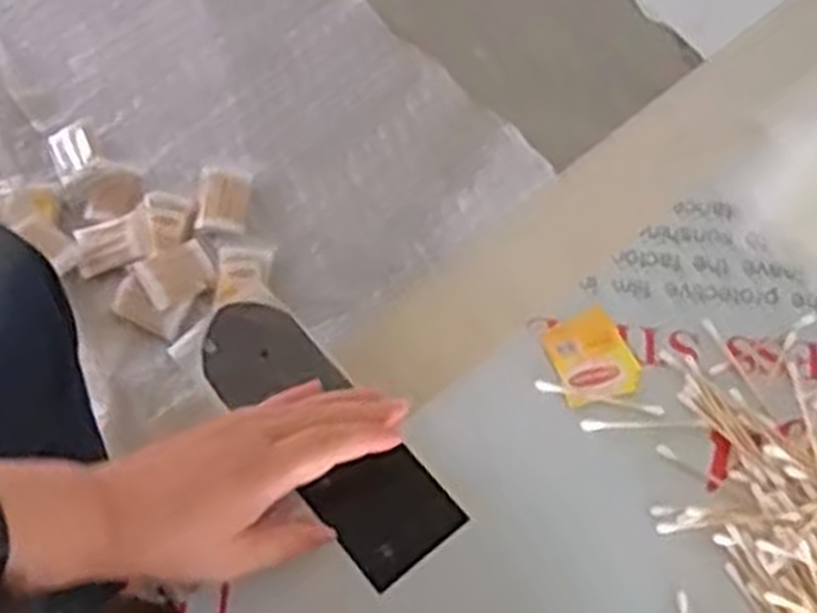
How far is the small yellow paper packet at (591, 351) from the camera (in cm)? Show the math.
Edges: (574, 314), (612, 403)
Real span ≈ 5.4 cm
Span in the image = √((612 − 574)² + (403 − 314)²) = 97 px
Focal length ≈ 1070 px
Distance = focal length × real span / span in the image = 1070 × 5.4 / 97 = 59.6 cm
